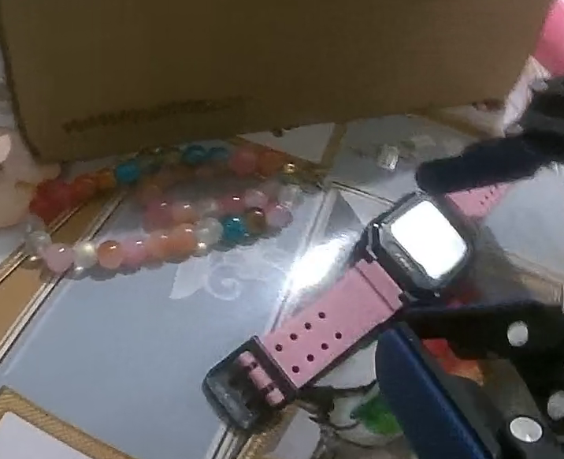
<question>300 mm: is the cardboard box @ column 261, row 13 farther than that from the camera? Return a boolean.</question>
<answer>false</answer>
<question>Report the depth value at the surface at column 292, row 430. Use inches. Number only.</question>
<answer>5.8</answer>
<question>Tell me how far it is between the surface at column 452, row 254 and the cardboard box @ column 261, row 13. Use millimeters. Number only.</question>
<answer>125</answer>
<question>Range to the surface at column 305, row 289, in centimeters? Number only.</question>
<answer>18.1</answer>
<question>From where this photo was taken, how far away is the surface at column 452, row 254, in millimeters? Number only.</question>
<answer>192</answer>
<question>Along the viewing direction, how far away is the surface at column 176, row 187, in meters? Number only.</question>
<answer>0.196</answer>
